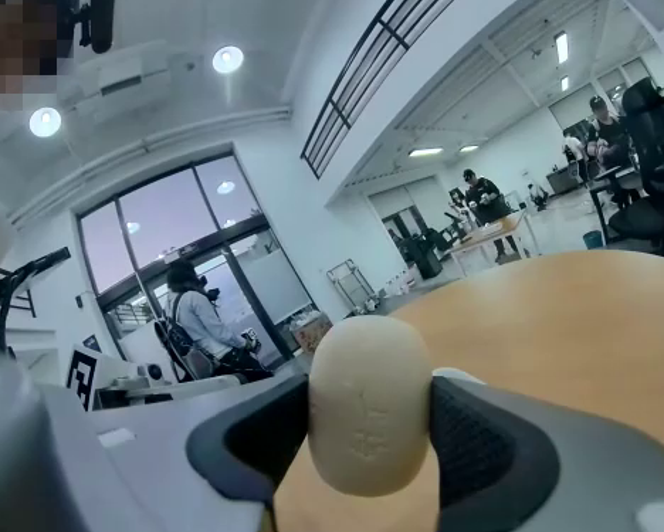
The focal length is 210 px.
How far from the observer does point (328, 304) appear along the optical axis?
3800 mm

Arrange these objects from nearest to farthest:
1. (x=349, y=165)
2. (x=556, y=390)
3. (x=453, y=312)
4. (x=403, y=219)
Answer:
1. (x=556, y=390)
2. (x=453, y=312)
3. (x=349, y=165)
4. (x=403, y=219)

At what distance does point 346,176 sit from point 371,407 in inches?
143.99

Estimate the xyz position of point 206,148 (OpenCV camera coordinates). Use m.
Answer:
(-2.389, -2.156, 3.542)

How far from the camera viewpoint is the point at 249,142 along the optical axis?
387.7 centimetres

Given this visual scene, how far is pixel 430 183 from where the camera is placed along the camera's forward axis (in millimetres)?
5214

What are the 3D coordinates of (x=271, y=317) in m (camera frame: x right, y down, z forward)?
(-1.048, 0.865, 3.629)

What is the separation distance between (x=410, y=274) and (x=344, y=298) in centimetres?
144.1

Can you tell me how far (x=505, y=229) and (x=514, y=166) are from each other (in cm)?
334.3

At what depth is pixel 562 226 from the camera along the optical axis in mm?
2206

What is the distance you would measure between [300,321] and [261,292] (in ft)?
2.691

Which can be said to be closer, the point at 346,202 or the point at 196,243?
the point at 196,243

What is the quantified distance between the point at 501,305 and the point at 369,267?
3.840 metres

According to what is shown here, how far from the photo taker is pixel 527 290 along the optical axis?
35.5cm

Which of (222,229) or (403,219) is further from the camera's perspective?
(403,219)

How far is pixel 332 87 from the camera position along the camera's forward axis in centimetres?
274.1

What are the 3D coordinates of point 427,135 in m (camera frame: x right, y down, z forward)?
(1.640, -2.399, 3.266)

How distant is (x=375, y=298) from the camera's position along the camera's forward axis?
3765mm

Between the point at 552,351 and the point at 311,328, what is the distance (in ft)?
11.293

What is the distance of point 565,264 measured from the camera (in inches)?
12.36

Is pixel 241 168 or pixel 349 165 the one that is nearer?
pixel 349 165

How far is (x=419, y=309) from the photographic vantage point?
2.165 feet

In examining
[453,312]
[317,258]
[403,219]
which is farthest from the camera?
[403,219]
